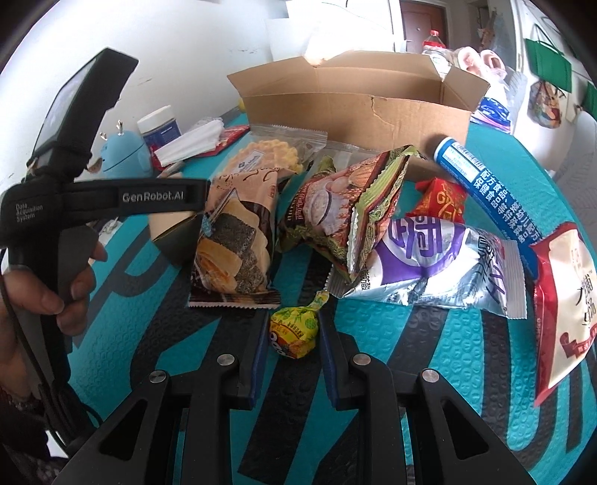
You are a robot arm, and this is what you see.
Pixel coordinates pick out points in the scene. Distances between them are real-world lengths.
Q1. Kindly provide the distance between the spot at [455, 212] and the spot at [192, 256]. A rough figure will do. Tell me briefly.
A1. 0.21 meters

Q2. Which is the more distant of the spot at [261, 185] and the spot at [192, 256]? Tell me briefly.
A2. I'd go with the spot at [192, 256].

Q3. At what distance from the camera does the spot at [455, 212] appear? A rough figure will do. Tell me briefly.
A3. 0.13 meters from the camera.

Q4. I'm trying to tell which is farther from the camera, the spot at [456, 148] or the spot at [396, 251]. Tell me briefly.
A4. Probably the spot at [456, 148].

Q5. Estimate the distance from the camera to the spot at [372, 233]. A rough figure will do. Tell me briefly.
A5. I'd say 0.11 meters.

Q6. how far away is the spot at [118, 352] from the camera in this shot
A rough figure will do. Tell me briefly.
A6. It's 0.13 meters away.

